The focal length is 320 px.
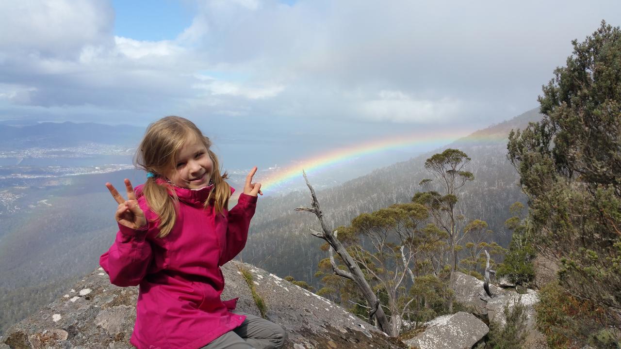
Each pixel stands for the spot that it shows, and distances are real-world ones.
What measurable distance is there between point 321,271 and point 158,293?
1111 inches

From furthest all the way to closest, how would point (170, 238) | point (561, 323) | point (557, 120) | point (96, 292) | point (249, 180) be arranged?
point (557, 120) > point (561, 323) > point (96, 292) > point (249, 180) > point (170, 238)

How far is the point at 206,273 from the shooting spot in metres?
2.45

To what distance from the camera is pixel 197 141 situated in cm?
261

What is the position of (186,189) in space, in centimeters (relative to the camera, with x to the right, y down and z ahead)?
(-99, 12, 255)

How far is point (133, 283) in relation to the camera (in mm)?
2242

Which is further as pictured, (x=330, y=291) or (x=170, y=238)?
(x=330, y=291)

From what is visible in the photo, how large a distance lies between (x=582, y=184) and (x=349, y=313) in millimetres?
8984

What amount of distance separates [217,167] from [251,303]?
8.07 feet

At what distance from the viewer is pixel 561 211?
26.3 feet

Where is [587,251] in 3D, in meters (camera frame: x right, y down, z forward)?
(5.29, 1.48, 6.11)

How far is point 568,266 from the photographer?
6125 millimetres

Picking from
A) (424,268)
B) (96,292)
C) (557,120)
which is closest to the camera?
(96,292)

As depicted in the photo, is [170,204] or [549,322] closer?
[170,204]

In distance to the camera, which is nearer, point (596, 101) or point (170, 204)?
point (170, 204)

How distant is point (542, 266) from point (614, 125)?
41.3ft

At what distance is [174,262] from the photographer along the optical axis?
92.4 inches

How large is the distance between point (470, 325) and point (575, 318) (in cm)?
298

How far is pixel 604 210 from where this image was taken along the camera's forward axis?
274 inches

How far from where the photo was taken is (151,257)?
7.47ft

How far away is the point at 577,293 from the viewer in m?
6.74

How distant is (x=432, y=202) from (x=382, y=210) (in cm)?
779

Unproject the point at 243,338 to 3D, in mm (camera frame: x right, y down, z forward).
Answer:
(-558, 1365, 2654)
